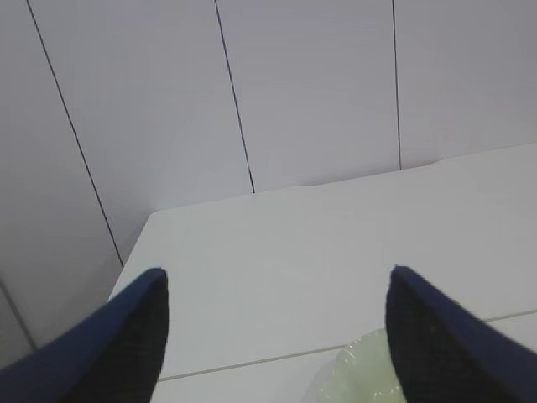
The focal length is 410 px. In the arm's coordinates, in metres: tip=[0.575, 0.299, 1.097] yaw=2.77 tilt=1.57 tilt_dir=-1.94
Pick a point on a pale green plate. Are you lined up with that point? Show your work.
Pale green plate: at (362, 377)
Where the gripper would land, going straight down: below the picture
Offset right in the picture ≈ 0.066 m
Offset up in the picture ≈ 0.260 m
Picture right, in the arm's axes = (cos(yaw), sin(yaw)) = (cos(2.77), sin(2.77)) = (-0.932, 0.363)
Picture up, in the arm's axes = (-sin(yaw), cos(yaw)) = (-0.363, -0.932)
Move = offset right · picture right + offset up · picture up = 0.066 · (-0.932, 0.363) + 0.260 · (-0.363, -0.932) = (-0.156, -0.218) m
Goal = tip + move = (0.575, 0.299) + (-0.156, -0.218) = (0.419, 0.081) m
Length of the move = √((-0.156)² + (-0.218)²) = 0.268 m
Lined up (within 0.02 m)? 0.268 ≥ 0.02, so no
